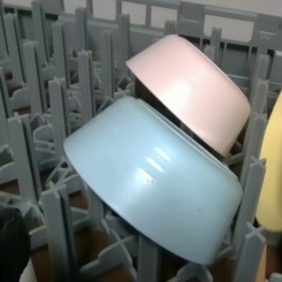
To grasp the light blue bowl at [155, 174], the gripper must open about 5 cm.
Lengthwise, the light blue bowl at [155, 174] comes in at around 10 cm.
